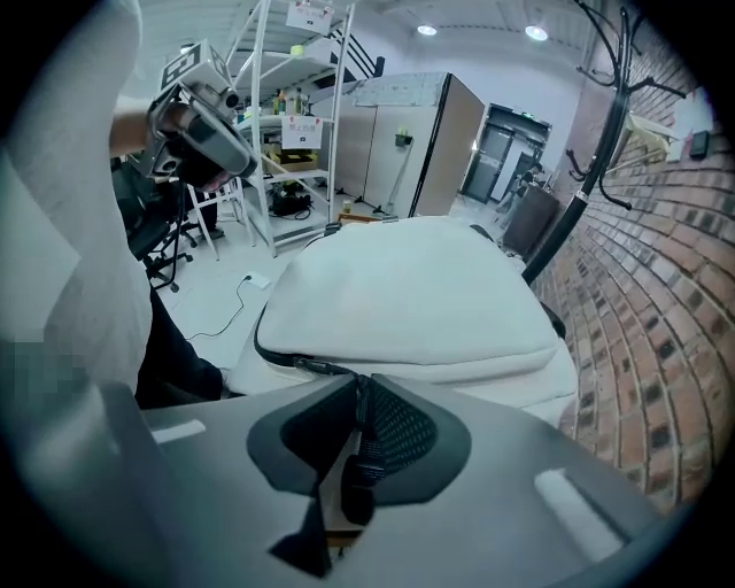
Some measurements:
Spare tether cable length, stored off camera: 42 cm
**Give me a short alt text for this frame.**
Fisheye gripper view of a pale zippered bag beside a brick wall in an indoor workspace.

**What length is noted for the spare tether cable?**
42 cm

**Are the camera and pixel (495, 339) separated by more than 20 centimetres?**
no

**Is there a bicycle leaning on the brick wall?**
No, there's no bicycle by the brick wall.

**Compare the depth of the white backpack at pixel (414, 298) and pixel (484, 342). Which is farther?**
the white backpack at pixel (414, 298)

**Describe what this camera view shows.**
A gripper's fisheye view faces a pale zippered bag in a workshop-like room, with metal shelving, a partition and a brick wall behind it, and a person on the left holding a device.

